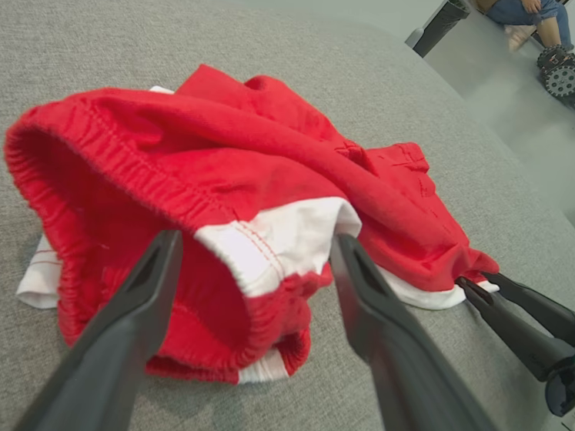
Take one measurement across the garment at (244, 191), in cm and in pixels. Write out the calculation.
True size ≈ 14.0 cm
Opposite edges: (204, 66), (300, 365)
Apparent size = √((300 − 204)² + (365 − 66)²) = 314 px
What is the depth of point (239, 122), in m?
0.13
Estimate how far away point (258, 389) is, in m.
0.16
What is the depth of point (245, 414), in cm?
15.1
